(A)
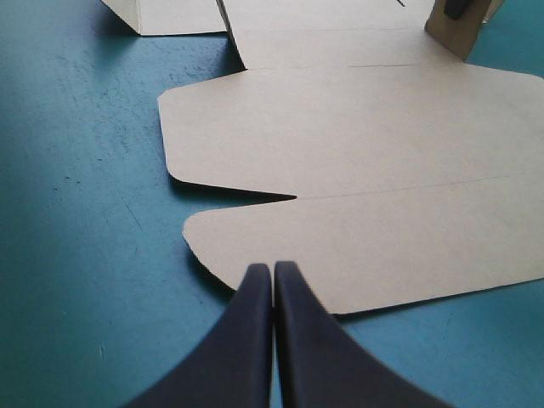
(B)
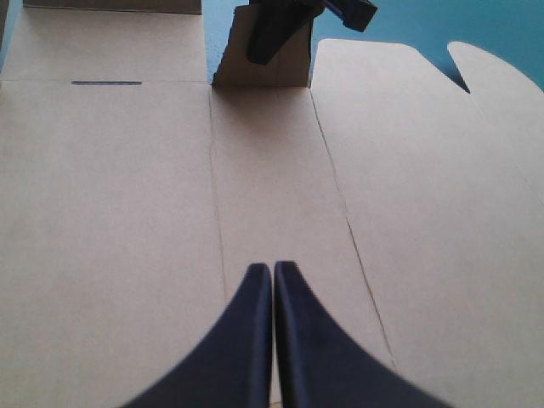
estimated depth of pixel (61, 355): 0.250 meters.
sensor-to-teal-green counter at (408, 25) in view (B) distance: 0.610 meters.
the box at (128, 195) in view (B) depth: 0.338 meters.
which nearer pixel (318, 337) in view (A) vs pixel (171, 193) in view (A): Pixel (318, 337) in view (A).
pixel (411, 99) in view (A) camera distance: 0.479 meters.
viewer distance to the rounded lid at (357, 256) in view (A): 0.320 meters.
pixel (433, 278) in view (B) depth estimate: 0.315 meters.
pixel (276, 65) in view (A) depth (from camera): 0.493 meters.
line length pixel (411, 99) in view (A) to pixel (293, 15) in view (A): 0.216 meters.
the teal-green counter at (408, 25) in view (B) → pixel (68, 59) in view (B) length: 0.453 meters.
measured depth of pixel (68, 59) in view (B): 0.461 meters.
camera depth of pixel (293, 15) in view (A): 0.586 meters.
